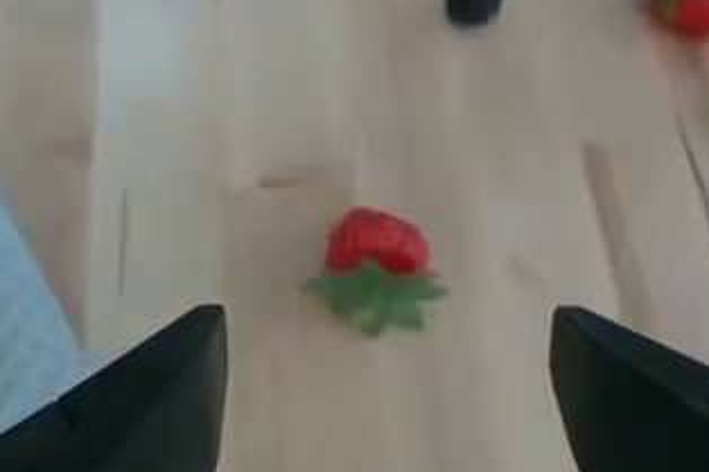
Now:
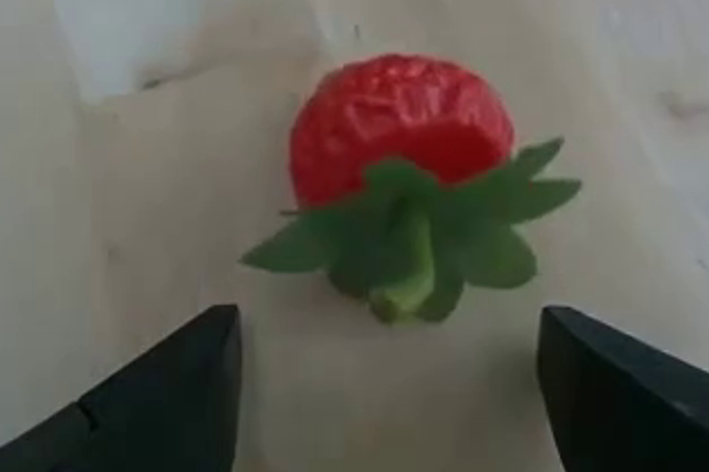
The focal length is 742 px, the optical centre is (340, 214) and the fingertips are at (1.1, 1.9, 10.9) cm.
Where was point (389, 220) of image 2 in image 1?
[364, 285]
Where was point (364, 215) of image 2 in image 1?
[353, 280]
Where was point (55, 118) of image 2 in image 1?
[212, 191]
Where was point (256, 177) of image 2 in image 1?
[308, 246]
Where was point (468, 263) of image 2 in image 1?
[391, 311]
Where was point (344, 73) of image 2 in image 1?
[361, 212]
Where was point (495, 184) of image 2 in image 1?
[412, 280]
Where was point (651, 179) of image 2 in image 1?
[495, 298]
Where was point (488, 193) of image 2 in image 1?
[408, 283]
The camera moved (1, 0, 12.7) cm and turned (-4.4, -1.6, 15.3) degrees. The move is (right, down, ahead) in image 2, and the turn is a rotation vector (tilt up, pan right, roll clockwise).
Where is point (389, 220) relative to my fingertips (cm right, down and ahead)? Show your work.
Same point in image 1: (364, 285)
Lens distortion: small
Without the rotation = (364, 285) rotated by (4.4, 1.6, -15.3) degrees = (395, 217)
Parallax in x = 395 − 389 = 6 px, too small to triangulate
Estimated depth ≈ 9.8 cm
Right of the camera = (x − centre x) × depth ÷ focal length = (389 − 340) × 9.8 ÷ 742 = 0.6 cm
Down from the camera = (y − centre y) × depth ÷ focal length = (220 − 214) × 9.8 ÷ 742 = 0.1 cm
From the fingertips = (right, down, depth) − fingertips = (0.6, 0.1, 9.8) − (1.1, 1.9, 10.9) = (-0.5, -1.8, -1.1) cm
If I closed now, would that point be between the fingertips? no
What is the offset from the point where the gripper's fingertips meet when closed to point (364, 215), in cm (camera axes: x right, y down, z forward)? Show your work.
Same point in image 1: (353, 280)
Lens distortion: small
Without the rotation = (353, 280) rotated by (4.4, 1.6, -15.3) degrees = (383, 215)
Parallax in x = 383 − 364 = 19 px
Pixels from centre = 383 − 340 = 43 px
Depth = (focal length × move right − pixels from centre × move ahead) ÷ parallax = (742 × 1 − 43 × 12.7) ÷ 19 = (742 − 546.1) ÷ 19 = 195.9 ÷ 19 = 10.3 cm
Right of the camera = (x − centre x) × depth ÷ focal length = (364 − 340) × 10.3 ÷ 742 = 0.3 cm
Down from the camera = (y − centre y) × depth ÷ focal length = (215 − 214) × 10.3 ÷ 742 = 0.0 cm
From the fingertips = (right, down, depth) − fingertips = (0.3, 0.0, 10.3) − (1.1, 1.9, 10.9) = (-0.8, -1.9, -0.6) cm
If I closed now, would that point be between the fingertips? no
